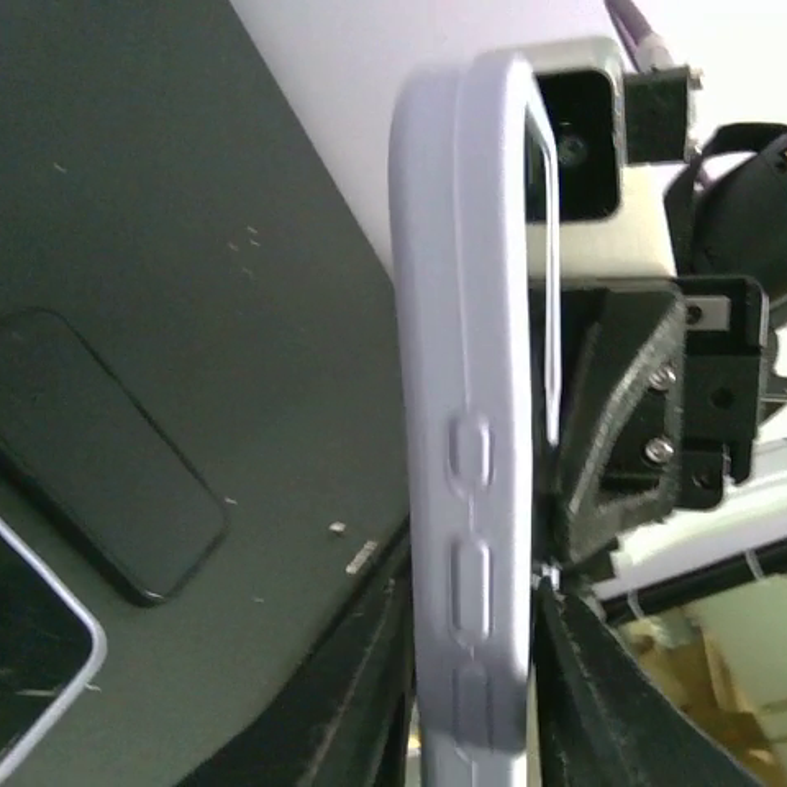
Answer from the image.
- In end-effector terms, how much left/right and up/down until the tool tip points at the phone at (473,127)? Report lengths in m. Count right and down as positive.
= [+0.000, -0.068]
